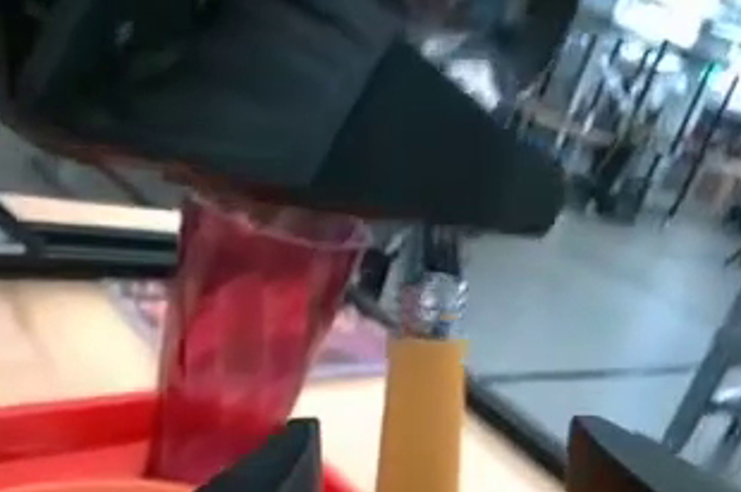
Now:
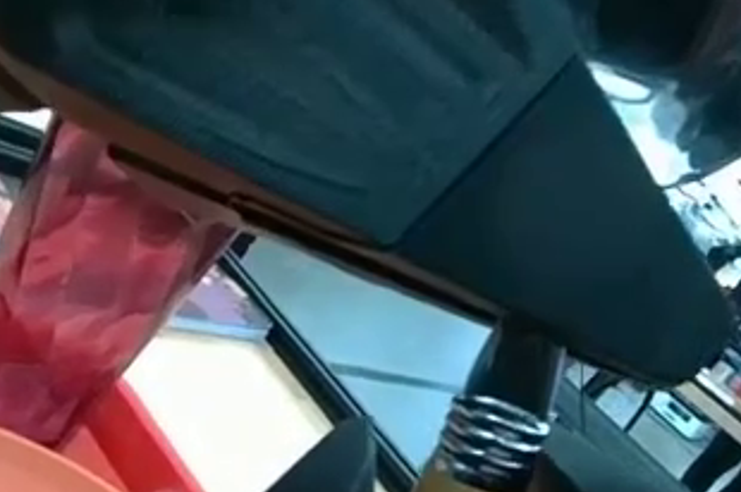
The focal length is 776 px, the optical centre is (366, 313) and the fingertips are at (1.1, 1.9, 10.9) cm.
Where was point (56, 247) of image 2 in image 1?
[206, 328]
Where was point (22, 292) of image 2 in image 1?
[189, 369]
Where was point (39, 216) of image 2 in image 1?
[189, 299]
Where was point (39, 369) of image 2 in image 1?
[218, 431]
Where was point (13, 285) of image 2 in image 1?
[180, 366]
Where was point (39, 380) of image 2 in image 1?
[221, 441]
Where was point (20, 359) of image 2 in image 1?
[201, 427]
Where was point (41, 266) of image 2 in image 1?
[199, 347]
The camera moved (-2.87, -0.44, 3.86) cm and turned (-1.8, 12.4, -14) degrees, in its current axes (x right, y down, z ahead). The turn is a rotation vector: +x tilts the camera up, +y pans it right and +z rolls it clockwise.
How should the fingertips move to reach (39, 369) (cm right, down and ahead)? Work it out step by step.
Same point in image 1: (218, 431)
Lens distortion: small, but the shift is too small to rely on once the turn is undone
Estimated depth ≈ 30.8 cm
Right of the camera = (x − centre x) × depth ÷ focal length = (39 − 366) × 30.8 ÷ 776 = -13.0 cm
Down from the camera = (y − centre y) × depth ÷ focal length = (369 − 313) × 30.8 ÷ 776 = 2.2 cm
Offset = (right, down, depth) − fingertips = (-13.0, 2.2, 30.8) − (1.1, 1.9, 10.9) = (-14.1, 0.3, 19.9) cm
Between the fingers? no
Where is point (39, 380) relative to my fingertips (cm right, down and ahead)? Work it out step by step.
Same point in image 1: (221, 441)
Lens distortion: small, but the shift is too small to rely on once the turn is undone
Estimated depth ≈ 31.1 cm
Right of the camera = (x − centre x) × depth ÷ focal length = (39 − 366) × 31.1 ÷ 776 = -13.1 cm
Down from the camera = (y − centre y) × depth ÷ focal length = (380 − 313) × 31.1 ÷ 776 = 2.7 cm
Offset = (right, down, depth) − fingertips = (-13.1, 2.7, 31.1) − (1.1, 1.9, 10.9) = (-14.2, 0.8, 20.2) cm
Between the fingers? no
